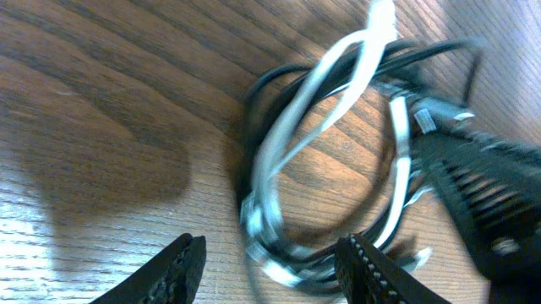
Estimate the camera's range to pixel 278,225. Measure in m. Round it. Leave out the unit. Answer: 0.14
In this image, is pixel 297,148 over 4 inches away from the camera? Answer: yes
